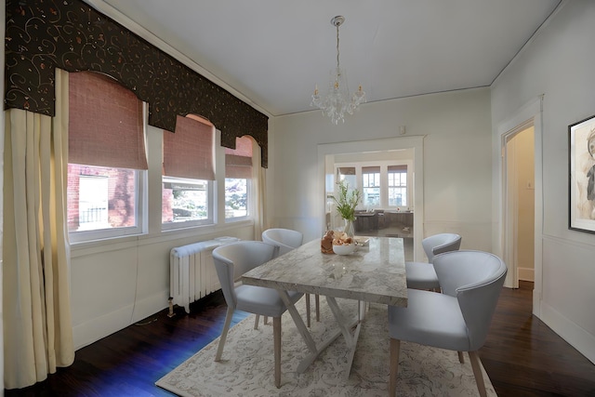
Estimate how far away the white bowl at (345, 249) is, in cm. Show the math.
Opposite edges: (332, 249), (355, 248)
True size: about 17.6 cm
Size in pixels = sqrt((355 - 332)^2 + (249 - 248)^2) = 23 px
Focal length: about 250 px
Depth = focal length * true size / size in pixels = 250 * 17.6 / 23 = 191.3 cm
